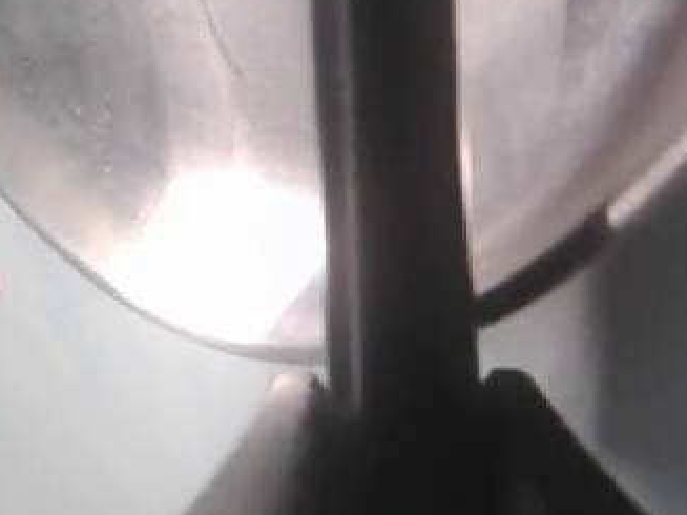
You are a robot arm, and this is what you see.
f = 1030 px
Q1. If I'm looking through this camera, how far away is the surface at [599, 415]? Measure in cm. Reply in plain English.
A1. 12.8 centimetres or so.

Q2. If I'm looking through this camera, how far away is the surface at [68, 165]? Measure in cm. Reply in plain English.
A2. 20.5 centimetres or so.

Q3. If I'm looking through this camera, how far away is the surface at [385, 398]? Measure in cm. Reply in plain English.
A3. 10.5 centimetres or so.

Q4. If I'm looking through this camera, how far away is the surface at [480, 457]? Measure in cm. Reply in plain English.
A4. 9.5 centimetres or so.

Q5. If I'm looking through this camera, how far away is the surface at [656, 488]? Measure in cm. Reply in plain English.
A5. 12.5 centimetres or so.

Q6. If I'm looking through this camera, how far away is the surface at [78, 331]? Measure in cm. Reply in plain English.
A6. 24.7 centimetres or so.

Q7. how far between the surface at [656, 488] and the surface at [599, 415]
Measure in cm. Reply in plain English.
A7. Close to 1.1 centimetres.

